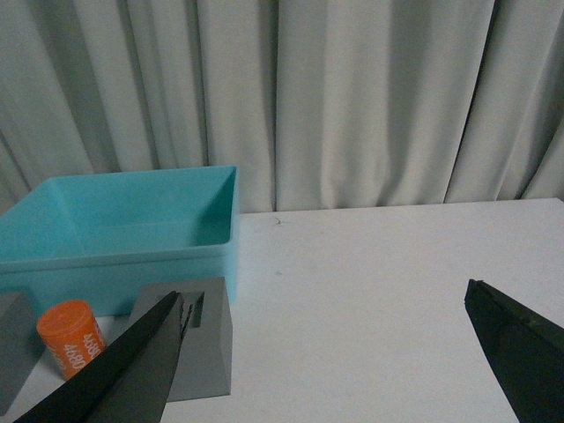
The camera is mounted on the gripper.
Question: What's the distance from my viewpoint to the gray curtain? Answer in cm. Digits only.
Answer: 53.4

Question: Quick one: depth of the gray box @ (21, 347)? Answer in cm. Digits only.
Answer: 36.8

